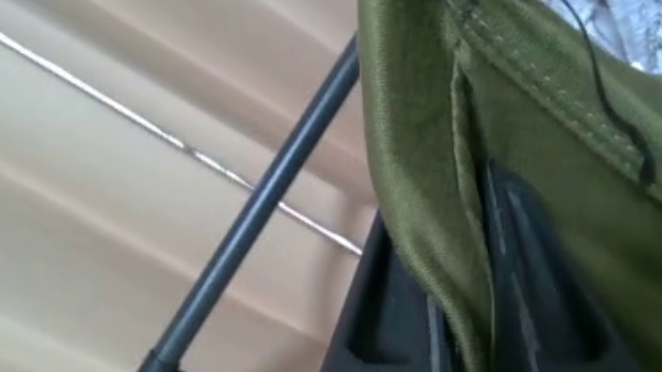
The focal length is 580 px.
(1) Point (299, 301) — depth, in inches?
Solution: Around 28.8 inches
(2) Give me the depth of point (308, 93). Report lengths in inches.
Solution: Around 28.1 inches
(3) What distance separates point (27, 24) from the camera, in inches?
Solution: Around 24.3 inches
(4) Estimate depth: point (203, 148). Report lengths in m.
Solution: Around 0.658 metres
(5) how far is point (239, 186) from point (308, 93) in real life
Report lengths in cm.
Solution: Around 14.0 centimetres
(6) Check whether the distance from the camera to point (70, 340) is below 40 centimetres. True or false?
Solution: False
